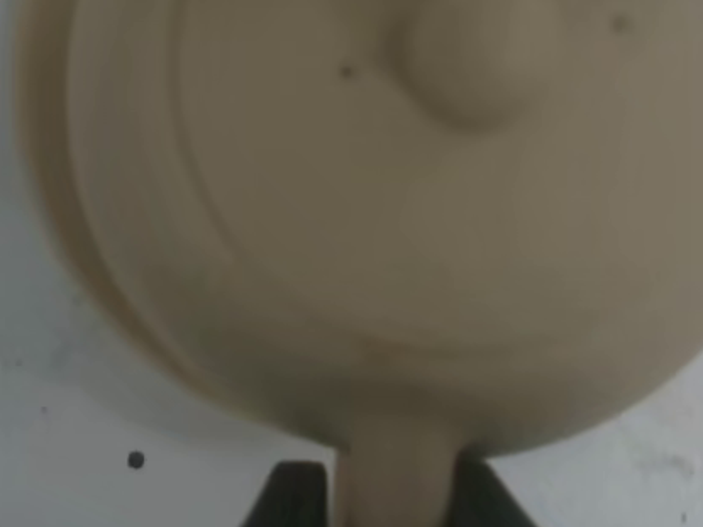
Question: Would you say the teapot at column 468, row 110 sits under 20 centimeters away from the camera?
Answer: Yes

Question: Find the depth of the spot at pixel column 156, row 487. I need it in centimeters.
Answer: Roughly 18.9 centimeters.

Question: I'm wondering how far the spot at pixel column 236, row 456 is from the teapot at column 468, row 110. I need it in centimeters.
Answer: My estimate is 8.5 centimeters.

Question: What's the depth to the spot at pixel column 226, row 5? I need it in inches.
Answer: I'd estimate 5.2 inches.

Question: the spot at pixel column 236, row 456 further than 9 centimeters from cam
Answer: Yes

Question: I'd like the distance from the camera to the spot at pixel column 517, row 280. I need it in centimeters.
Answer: It's roughly 13.7 centimeters from the lens.

